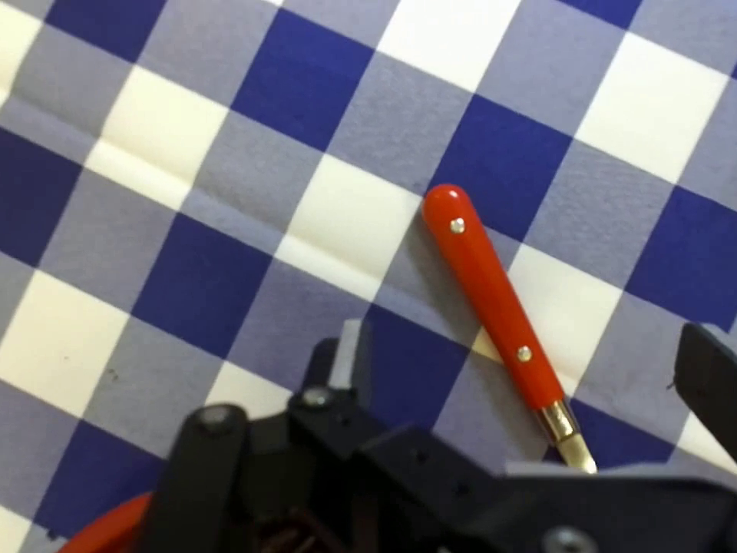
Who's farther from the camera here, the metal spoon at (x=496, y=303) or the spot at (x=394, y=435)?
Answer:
the metal spoon at (x=496, y=303)
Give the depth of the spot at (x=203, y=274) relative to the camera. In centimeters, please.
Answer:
21.7 cm
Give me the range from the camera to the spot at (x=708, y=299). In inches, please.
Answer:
7.6 in
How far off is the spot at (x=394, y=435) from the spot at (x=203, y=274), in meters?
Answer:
0.140 m
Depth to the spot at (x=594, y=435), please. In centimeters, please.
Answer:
19.8 cm
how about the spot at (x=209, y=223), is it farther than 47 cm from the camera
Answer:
nope
